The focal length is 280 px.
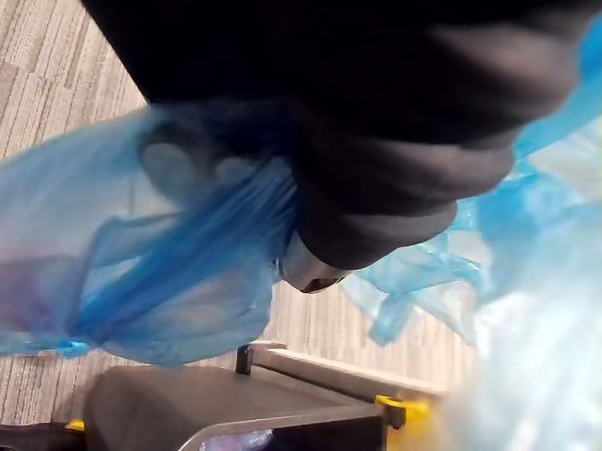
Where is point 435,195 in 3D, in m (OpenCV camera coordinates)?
(0.031, -0.009, 0.069)

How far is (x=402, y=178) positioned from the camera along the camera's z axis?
6.7cm

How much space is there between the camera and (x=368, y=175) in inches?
2.82

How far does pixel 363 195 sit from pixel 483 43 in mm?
38

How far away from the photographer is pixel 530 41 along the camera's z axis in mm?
46

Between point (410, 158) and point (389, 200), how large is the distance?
0.043 feet

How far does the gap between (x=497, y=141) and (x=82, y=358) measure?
633mm

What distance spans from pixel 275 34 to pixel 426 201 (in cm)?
8.1

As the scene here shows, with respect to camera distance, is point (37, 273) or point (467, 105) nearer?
point (467, 105)

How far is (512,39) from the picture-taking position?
0.153 ft

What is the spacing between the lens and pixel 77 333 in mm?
177

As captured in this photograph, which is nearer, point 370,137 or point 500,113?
point 500,113

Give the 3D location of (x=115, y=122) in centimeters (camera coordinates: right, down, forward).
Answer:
(-12.1, -7.0, 17.9)

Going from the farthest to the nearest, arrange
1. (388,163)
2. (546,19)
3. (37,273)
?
(37,273) > (388,163) > (546,19)

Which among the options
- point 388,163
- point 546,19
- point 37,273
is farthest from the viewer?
point 37,273

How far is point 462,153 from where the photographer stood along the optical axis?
60 mm

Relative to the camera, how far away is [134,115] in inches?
7.02

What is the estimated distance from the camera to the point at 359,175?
7.3 cm

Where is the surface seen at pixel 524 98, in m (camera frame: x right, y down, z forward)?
(0.038, -0.024, 0.049)

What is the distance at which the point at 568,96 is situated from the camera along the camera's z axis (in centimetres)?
5.4

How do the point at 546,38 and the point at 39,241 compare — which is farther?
the point at 39,241

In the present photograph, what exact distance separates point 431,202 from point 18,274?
0.27m
